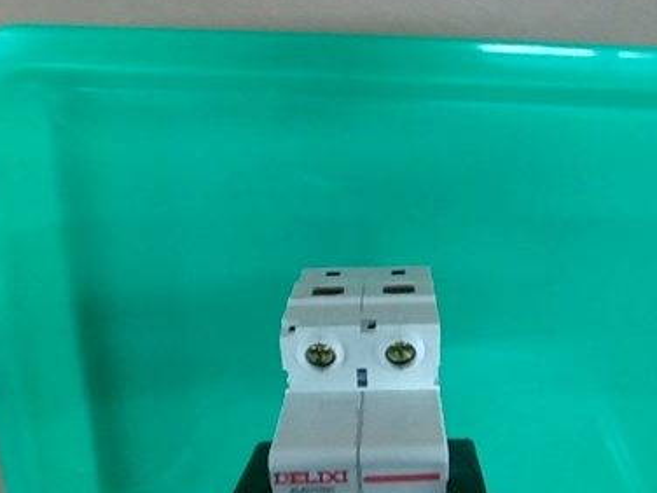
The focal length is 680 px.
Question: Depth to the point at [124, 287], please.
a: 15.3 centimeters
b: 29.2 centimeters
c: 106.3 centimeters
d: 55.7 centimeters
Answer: b

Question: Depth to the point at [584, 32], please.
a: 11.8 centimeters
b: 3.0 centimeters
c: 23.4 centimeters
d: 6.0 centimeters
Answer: c

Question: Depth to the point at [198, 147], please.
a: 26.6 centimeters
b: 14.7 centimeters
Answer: a

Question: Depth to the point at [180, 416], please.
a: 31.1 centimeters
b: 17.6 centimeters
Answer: a

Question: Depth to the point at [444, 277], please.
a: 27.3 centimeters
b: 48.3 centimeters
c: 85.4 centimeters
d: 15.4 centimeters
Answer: a

